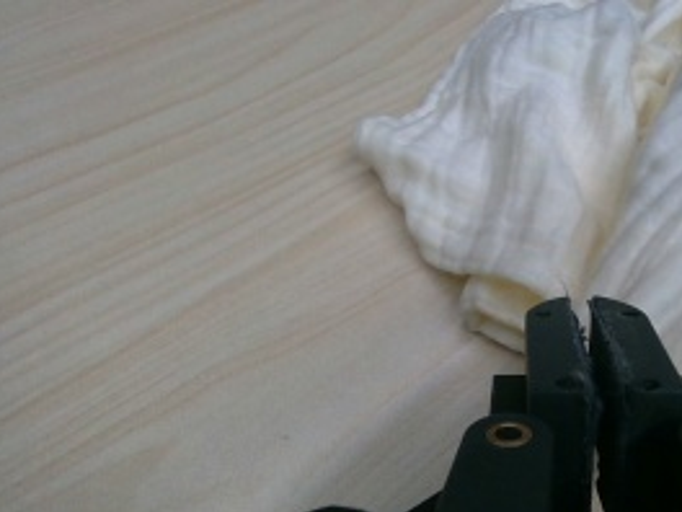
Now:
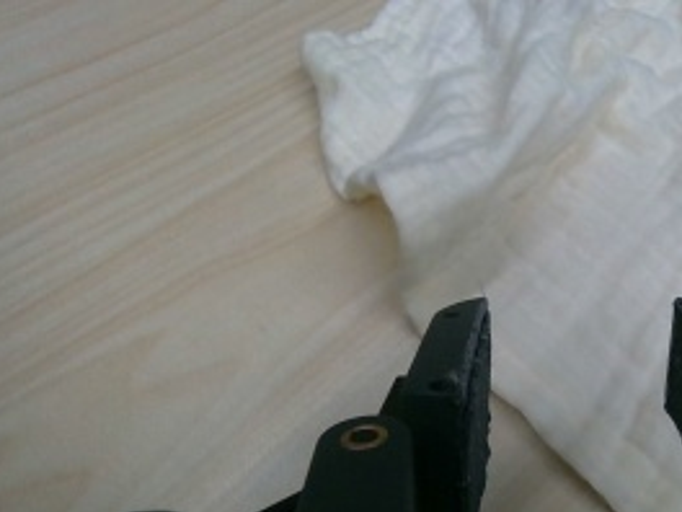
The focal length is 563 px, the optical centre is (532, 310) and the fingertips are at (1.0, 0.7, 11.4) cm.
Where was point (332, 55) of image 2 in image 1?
[394, 136]
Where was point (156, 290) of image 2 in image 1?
[167, 391]
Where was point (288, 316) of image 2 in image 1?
[319, 420]
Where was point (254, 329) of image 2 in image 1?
[278, 437]
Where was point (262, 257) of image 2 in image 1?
[289, 352]
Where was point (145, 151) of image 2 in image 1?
[162, 230]
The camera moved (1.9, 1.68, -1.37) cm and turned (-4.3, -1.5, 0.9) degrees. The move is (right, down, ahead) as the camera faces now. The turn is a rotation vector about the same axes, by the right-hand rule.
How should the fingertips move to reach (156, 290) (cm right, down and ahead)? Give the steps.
Same point in image 1: (167, 391)
Lens distortion: small
Without the rotation = (167, 391) rotated by (4.3, 1.5, -0.9) degrees = (191, 353)
Disparity in y = 353 − 290 = 63 px
Pixels from centre = 353 − 310 = 43 px
Depth = (focal length × move down − pixels from centre × move ahead) ÷ disparity = (563 × 1.68 − 43 × (-1.37)) ÷ 63 = (945.84 − (-58.91)) ÷ 63 = 1004.75 ÷ 63 = 15.9 cm
Right of the camera = (x − centre x) × depth ÷ focal length = (156 − 532) × 15.9 ÷ 563 = -10.6 cm
Down from the camera = (y − centre y) × depth ÷ focal length = (290 − 310) × 15.9 ÷ 563 = -0.6 cm
From the fingertips = (right, down, depth) − fingertips = (-10.6, -0.6, 15.9) − (1.0, 0.7, 11.4) = (-11.6, -1.3, 4.5) cm
Between the fingers? no
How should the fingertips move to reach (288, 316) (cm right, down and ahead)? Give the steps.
Same point in image 1: (319, 420)
Lens distortion: small
Without the rotation = (319, 420) rotated by (4.3, 1.5, -0.9) degrees = (339, 379)
Disparity in y = 379 − 316 = 63 px
Pixels from centre = 379 − 310 = 69 px
Depth = (focal length × move down − pixels from centre × move ahead) ÷ disparity = (563 × 1.68 − 69 × (-1.37)) ÷ 63 = (945.84 − (-94.53)) ÷ 63 = 1040.37 ÷ 63 = 16.5 cm
Right of the camera = (x − centre x) × depth ÷ focal length = (288 − 532) × 16.5 ÷ 563 = -7.2 cm
Down from the camera = (y − centre y) × depth ÷ focal length = (316 − 310) × 16.5 ÷ 563 = 0.2 cm
From the fingertips = (right, down, depth) − fingertips = (-7.2, 0.2, 16.5) − (1.0, 0.7, 11.4) = (-8.2, -0.5, 5.1) cm
Between the fingers? no
